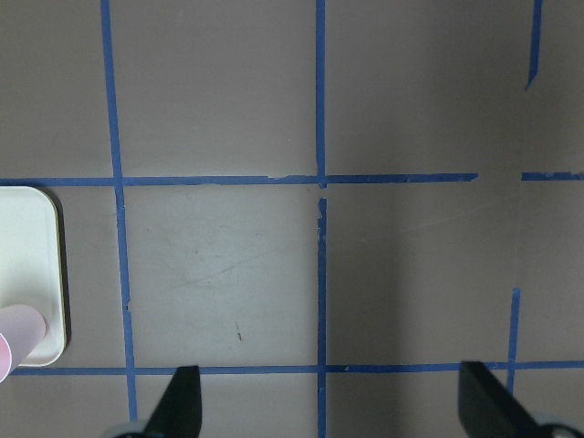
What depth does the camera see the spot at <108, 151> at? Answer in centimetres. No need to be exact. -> Approximately 49 centimetres
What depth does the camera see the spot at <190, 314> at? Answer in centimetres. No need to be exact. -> Approximately 52 centimetres
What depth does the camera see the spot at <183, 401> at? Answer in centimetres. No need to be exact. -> Approximately 12 centimetres
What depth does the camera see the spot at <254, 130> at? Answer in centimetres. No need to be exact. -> Approximately 49 centimetres
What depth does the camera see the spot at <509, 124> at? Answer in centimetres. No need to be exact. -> Approximately 49 centimetres
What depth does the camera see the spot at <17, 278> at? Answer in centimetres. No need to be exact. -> Approximately 51 centimetres
